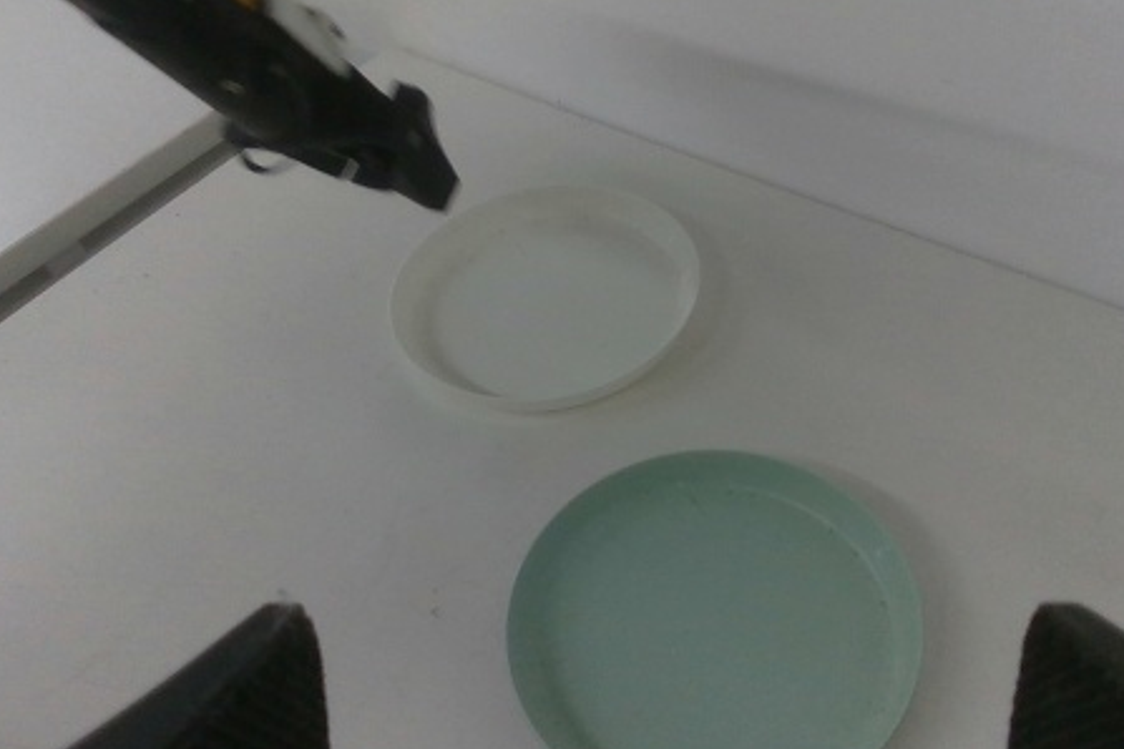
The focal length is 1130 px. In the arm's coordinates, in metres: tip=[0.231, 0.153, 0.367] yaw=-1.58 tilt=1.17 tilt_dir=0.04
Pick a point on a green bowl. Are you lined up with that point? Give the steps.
Green bowl: at (715, 629)
Going straight down, the gripper lands: below the image
Gap right in the image ≈ 0.008 m
Gap up in the image ≈ 0.245 m
Image right, in the arm's axes = (cos(yaw), sin(yaw)) = (cos(-1.58), sin(-1.58)) = (-0.009, -1.000)
Image up, in the arm's axes = (-sin(yaw), cos(yaw)) = (1.000, -0.009)
Move = gap right × image right + gap up × image up = 0.008 × (-0.009, -1.000) + 0.245 × (1.000, -0.009) = (0.245, -0.010) m
New position = tip + move = (0.231, 0.153) + (0.245, -0.010) = (0.476, 0.143) m
Length of the move = √(0.245² + (-0.010)²) = 0.245 m
Lined up (within 0.02 m)? 0.245 ≥ 0.02, so no
